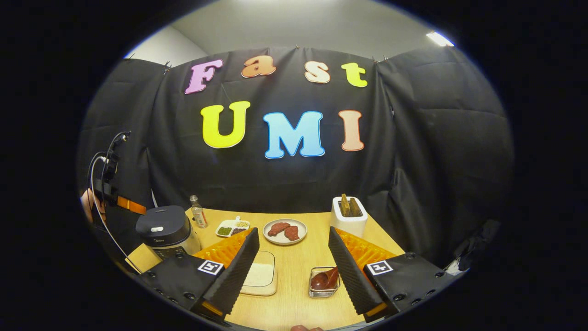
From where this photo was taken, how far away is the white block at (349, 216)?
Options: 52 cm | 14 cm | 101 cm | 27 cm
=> 52 cm
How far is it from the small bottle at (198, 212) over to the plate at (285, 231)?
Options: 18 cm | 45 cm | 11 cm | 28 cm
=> 45 cm
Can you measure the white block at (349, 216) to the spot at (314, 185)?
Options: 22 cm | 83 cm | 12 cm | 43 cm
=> 43 cm
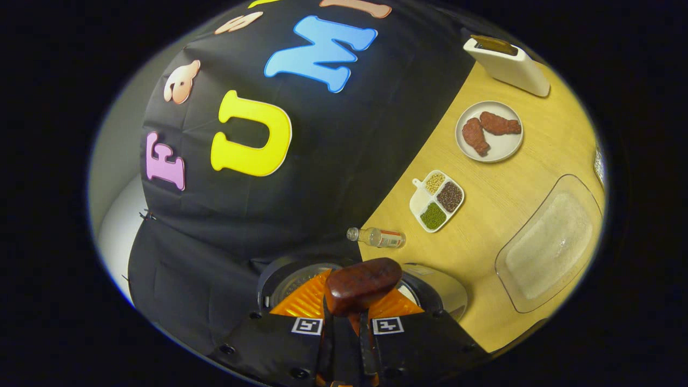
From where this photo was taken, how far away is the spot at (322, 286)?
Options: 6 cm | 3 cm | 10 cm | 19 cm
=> 10 cm
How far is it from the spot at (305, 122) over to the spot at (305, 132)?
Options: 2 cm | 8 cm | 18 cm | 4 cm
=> 4 cm
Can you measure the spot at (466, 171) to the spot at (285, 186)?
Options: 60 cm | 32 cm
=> 60 cm
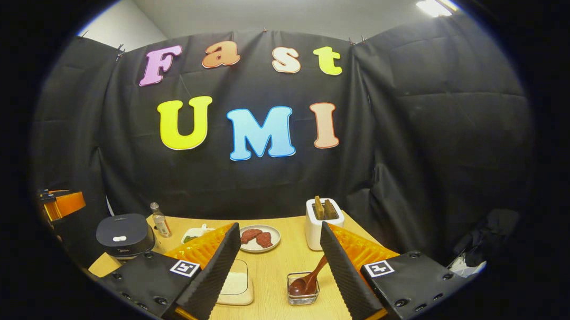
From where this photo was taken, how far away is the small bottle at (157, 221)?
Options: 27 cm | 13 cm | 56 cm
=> 56 cm
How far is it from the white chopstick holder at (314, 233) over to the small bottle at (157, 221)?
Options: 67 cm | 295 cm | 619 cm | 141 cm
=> 67 cm
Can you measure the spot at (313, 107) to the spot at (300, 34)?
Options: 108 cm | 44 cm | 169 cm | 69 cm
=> 69 cm
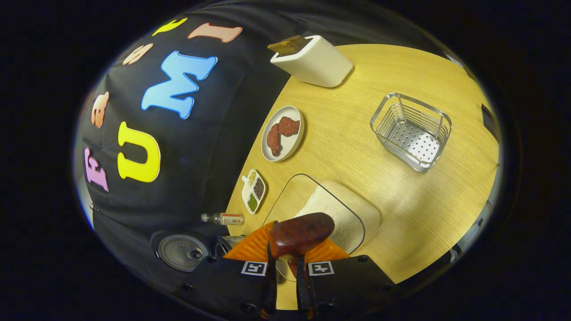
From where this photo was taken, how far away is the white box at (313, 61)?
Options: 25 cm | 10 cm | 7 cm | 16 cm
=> 25 cm
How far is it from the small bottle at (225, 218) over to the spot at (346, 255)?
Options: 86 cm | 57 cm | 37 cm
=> 57 cm
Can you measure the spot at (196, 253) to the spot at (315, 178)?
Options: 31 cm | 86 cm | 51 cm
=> 51 cm
